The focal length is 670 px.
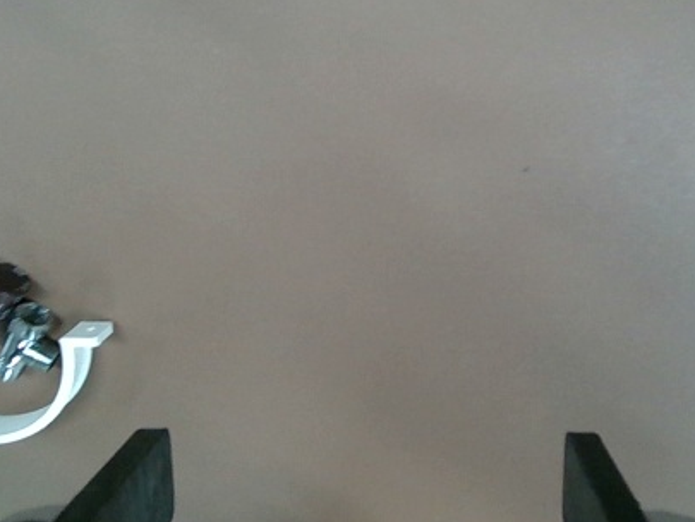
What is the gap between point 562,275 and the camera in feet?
1.439

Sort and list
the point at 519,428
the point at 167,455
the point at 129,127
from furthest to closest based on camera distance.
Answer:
the point at 519,428, the point at 129,127, the point at 167,455

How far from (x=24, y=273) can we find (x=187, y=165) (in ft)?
0.476

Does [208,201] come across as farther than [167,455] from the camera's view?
Yes

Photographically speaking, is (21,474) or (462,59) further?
(21,474)

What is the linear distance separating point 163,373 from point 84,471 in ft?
0.381

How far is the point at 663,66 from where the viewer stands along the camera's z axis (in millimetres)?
378

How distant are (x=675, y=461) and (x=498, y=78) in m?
0.319

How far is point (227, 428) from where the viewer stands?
0.516m

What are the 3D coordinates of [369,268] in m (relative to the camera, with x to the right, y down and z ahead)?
(0.016, 0.005, 0.451)

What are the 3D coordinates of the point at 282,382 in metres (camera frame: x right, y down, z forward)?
(-0.046, 0.087, 0.494)

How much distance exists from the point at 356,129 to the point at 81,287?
224 millimetres

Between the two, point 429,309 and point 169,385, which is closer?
point 429,309

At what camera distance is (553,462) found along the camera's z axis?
49.9cm

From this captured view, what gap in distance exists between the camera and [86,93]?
42.4 cm

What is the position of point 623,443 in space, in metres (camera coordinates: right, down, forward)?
(0.206, 0.136, 0.487)

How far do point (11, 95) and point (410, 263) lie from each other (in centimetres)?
27.6

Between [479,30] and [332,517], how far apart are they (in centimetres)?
38.4

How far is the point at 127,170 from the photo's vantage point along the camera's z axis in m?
0.442

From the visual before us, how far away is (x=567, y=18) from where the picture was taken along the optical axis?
1.227 feet

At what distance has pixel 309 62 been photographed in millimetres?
401

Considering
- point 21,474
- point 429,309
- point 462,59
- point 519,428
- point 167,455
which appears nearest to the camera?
point 167,455

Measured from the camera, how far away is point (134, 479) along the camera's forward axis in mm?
138
